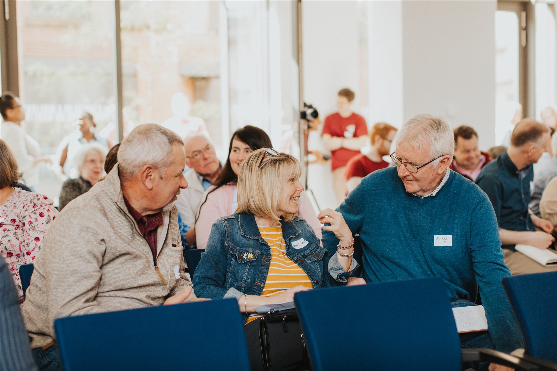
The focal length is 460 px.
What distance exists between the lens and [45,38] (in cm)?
511

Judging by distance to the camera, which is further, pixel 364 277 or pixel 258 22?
pixel 258 22

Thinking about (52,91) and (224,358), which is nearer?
(224,358)

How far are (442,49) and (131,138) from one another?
5.18 meters

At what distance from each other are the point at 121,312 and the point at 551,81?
7881 mm

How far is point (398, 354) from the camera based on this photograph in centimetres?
143

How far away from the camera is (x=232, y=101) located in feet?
20.6

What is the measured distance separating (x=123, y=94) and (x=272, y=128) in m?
1.97

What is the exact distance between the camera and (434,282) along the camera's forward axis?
1529 mm

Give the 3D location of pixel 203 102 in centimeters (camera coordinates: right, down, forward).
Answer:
(-98, -108, 606)

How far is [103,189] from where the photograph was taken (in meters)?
1.63

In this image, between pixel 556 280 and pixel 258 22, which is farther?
pixel 258 22

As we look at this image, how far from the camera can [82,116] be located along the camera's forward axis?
16.7 feet

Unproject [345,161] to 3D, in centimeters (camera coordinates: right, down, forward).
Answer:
(87, -31, 601)

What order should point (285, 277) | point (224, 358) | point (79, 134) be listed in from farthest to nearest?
point (79, 134)
point (285, 277)
point (224, 358)

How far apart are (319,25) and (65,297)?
557 cm

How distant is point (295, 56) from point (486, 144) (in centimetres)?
285

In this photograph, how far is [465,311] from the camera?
6.18 feet

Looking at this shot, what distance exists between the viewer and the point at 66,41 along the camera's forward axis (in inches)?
209

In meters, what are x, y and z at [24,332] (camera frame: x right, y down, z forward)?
(-0.55, 0.32, 1.01)

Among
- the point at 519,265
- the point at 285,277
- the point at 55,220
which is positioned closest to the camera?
the point at 55,220

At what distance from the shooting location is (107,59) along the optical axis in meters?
5.34

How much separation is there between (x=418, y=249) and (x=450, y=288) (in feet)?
0.69
